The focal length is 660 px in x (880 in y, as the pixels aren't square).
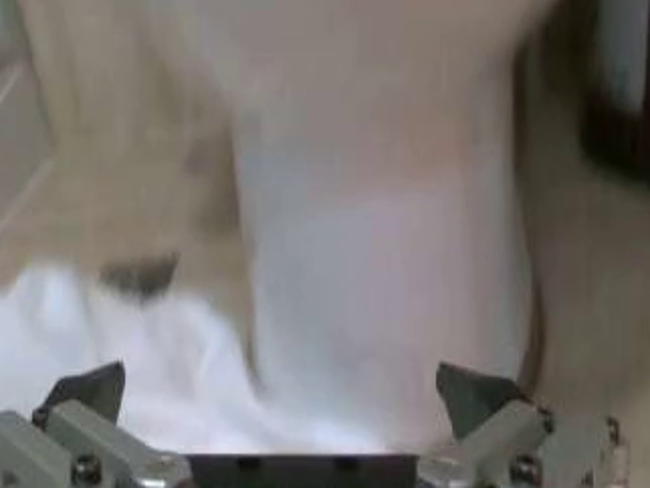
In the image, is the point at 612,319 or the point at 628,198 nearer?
the point at 612,319

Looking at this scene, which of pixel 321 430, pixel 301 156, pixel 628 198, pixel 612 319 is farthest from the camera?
pixel 628 198

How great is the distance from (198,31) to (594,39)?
0.571 m

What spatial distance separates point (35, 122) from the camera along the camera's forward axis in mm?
1050

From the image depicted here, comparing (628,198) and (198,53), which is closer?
(198,53)

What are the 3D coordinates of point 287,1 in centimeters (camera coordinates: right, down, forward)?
(-1.8, -8.8, 30.8)

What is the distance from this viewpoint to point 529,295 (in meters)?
0.621

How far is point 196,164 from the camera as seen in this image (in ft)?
3.186

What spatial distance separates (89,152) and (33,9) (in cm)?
19.8

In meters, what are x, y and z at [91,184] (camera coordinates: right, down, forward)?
(-0.362, -0.069, 0.977)

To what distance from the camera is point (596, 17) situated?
0.747 m

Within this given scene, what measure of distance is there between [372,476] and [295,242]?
330 mm

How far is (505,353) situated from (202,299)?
32.6cm

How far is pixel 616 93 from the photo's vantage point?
0.752 m

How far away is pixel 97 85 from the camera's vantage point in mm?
1031

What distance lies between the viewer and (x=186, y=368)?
0.611 m

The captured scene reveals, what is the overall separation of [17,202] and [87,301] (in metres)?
0.428

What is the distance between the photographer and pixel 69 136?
1074 millimetres

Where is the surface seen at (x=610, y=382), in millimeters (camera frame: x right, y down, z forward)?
(231, 83, 573)

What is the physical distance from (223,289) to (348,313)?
0.301 m

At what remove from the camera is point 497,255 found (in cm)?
53.2

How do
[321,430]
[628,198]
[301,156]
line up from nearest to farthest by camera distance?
[301,156] < [321,430] < [628,198]
